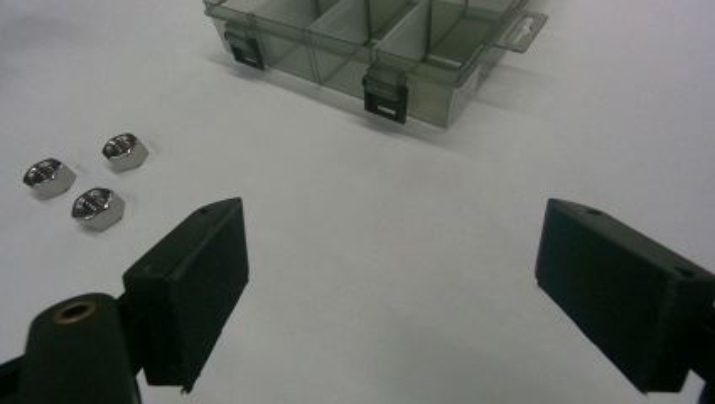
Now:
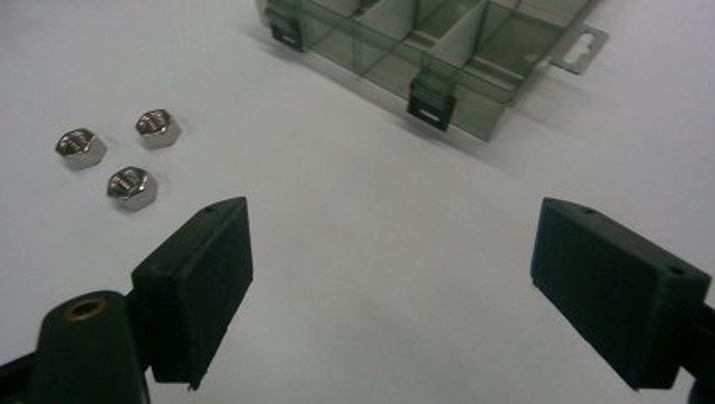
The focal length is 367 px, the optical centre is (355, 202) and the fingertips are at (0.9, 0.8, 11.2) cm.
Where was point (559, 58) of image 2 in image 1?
[502, 40]
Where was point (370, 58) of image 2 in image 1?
[327, 65]
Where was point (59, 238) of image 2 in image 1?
[25, 264]
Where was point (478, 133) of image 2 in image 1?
[435, 121]
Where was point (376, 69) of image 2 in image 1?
[336, 76]
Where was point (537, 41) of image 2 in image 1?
[484, 33]
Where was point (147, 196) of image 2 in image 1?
[114, 215]
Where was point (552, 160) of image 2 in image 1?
[512, 139]
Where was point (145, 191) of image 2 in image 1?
[111, 209]
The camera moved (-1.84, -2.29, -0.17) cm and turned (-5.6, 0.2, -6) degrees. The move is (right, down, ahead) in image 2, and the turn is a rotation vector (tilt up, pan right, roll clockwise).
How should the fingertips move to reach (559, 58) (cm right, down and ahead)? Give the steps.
In image 1: (502, 40)
Lens distortion: small
With the camera's turn undone = (502, 40) rotated by (5.6, -0.2, 6) degrees = (526, 13)
Disparity in y = 13 - 58 = -45 px
Pixels from centre = 13 - 202 = -189 px
Depth = (focal length * move down - pixels from centre * move ahead) / disparity = (367 * (-2.29) - (-189) * (-0.17)) / (-45) = (-840.43 - 32.13) / (-45) = -872.56 / (-45) = 19.4 cm
Right of the camera ≈ 10.8 cm
Down from the camera ≈ -7.8 cm
Offset = (right, down, depth) - fingertips = (10.8, -7.8, 19.4) - (0.9, 0.8, 11.2) = (9.9, -8.6, 8.2) cm
Between the fingers? no
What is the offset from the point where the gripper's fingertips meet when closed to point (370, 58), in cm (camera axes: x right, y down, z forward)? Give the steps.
In image 1: (327, 65)
Lens distortion: small
With the camera's turn undone = (327, 65) rotated by (5.6, -0.2, 6) degrees = (342, 20)
Disparity in y = 20 - 58 = -38 px
Pixels from centre = 20 - 202 = -182 px
Depth = (focal length * move down - pixels from centre * move ahead) / disparity = (367 * (-2.29) - (-182) * (-0.17)) / (-38) = (-840.43 - 30.94) / (-38) = -871.37 / (-38) = 22.9 cm
Right of the camera = (x - centre x) * depth / focal length = (370 - 355) * 22.9 / 367 = 0.9 cm
Down from the camera = (y - centre y) * depth / focal length = (58 - 202) * 22.9 / 367 = -9.0 cm
Offset = (right, down, depth) - fingertips = (0.9, -9.0, 22.9) - (0.9, 0.8, 11.2) = (0.0, -9.8, 11.7) cm
Between the fingers? no
